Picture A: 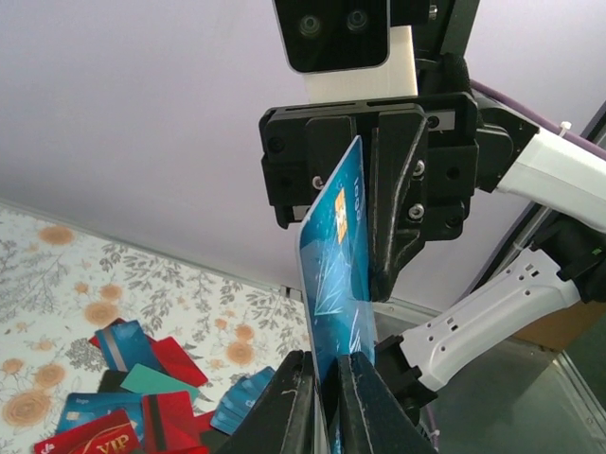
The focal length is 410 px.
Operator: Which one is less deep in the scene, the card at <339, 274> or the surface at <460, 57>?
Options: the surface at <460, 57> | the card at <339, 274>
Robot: the card at <339, 274>
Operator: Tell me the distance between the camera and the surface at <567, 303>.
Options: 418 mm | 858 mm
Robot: 418 mm
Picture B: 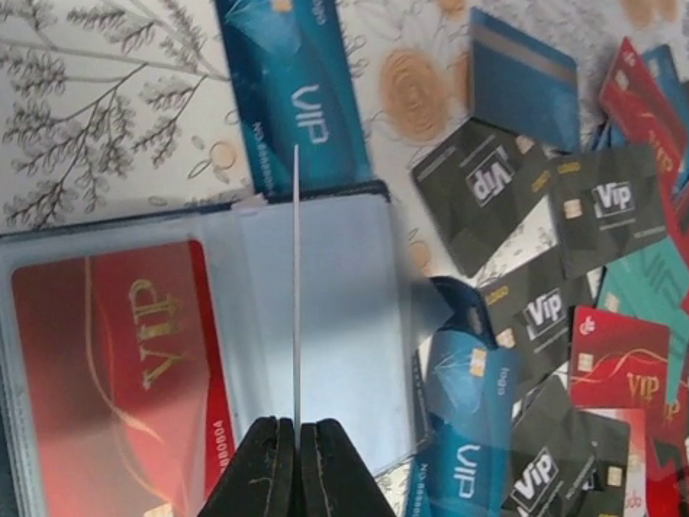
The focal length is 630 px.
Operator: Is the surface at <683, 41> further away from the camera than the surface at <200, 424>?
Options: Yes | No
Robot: Yes
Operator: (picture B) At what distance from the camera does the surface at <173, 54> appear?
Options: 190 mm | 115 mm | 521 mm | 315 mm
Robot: 190 mm
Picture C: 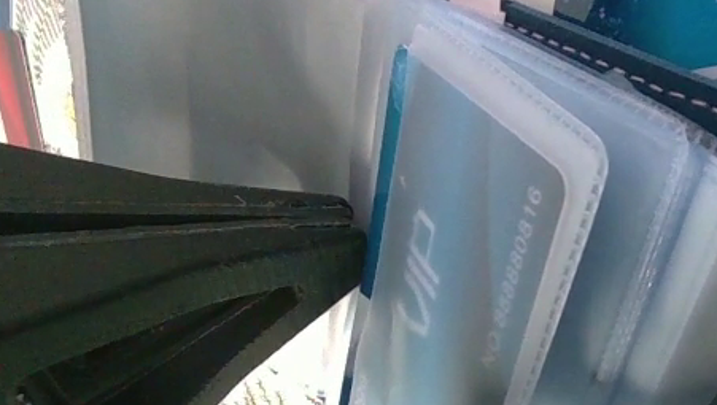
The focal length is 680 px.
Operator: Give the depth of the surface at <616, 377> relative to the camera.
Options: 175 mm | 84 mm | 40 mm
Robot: 84 mm
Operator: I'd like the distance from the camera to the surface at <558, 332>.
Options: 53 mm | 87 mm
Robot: 87 mm
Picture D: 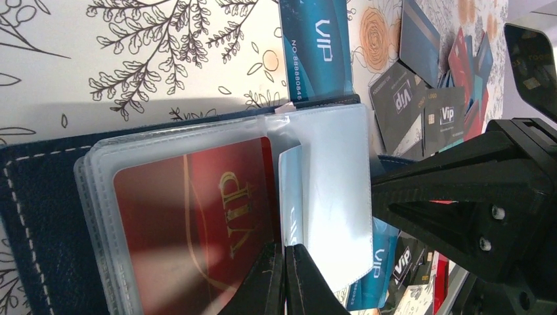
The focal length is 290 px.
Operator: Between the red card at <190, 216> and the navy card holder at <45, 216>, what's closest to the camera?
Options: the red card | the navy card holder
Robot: the navy card holder
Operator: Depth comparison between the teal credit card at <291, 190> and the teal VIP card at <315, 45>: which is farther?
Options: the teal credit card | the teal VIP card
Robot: the teal VIP card
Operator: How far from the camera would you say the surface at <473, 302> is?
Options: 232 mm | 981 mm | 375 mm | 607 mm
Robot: 375 mm
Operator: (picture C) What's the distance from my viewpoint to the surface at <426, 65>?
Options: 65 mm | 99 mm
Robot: 99 mm
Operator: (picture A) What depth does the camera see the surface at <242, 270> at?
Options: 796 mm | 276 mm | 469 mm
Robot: 796 mm
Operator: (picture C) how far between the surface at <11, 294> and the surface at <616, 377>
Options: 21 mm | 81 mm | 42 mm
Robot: 81 mm
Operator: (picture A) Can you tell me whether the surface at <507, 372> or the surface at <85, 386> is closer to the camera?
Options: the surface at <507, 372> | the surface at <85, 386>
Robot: the surface at <85, 386>
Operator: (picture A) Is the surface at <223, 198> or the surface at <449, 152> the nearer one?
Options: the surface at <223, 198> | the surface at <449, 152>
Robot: the surface at <449, 152>
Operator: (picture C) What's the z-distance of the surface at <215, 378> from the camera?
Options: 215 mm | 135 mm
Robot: 135 mm
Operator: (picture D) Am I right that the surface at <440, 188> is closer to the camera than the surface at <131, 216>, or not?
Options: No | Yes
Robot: No
